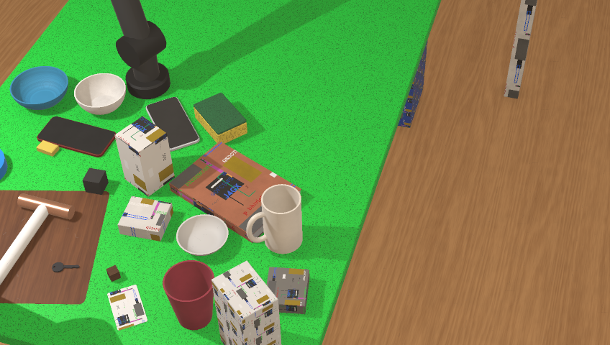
Query: Would you say the phone at <173, 123> lies more than 10 ft from where the camera is?
Result: No
Query: Range to the key at <61, 267>?
Result: Approximately 5.7 ft.
Query: Tell me the distance from the viewpoint to the bowl at <39, 88>.
Result: I'd say 6.8 ft.
Query: Pixel <501, 135>: less than 20 ft from camera?
Result: Yes
Query: Which is nearer to the camera, would you say: pixel <448, 55> or pixel <167, 118>?
Result: The closer one is pixel <167, 118>.
Query: In terms of depth, which comes first from the camera: pixel <582, 55> or pixel <351, 263>?
Result: Pixel <351, 263> is nearer the lens.
Query: Along the viewing direction, how far away is pixel <30, 91>?
Result: The camera is 6.7 ft from pixel <30, 91>.
